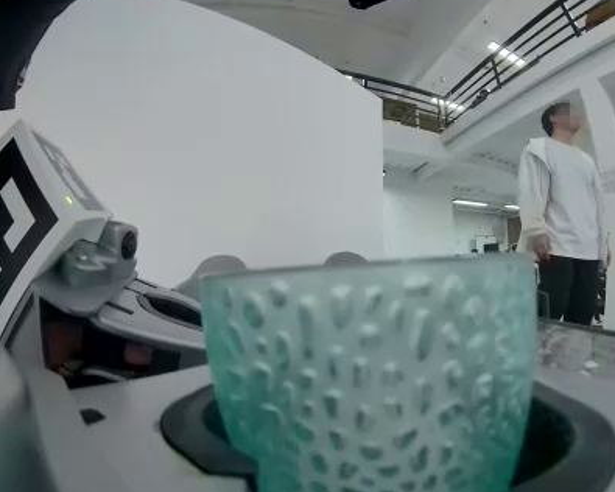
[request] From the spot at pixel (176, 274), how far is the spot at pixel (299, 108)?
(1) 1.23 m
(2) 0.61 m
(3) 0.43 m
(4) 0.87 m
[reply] 1
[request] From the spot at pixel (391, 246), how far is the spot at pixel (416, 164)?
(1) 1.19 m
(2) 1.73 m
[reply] 2
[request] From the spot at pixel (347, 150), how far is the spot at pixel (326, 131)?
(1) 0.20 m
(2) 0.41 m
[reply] 1
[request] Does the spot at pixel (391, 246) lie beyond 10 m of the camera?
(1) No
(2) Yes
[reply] 1
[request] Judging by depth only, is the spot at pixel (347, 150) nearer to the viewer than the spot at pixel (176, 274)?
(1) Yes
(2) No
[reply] 2
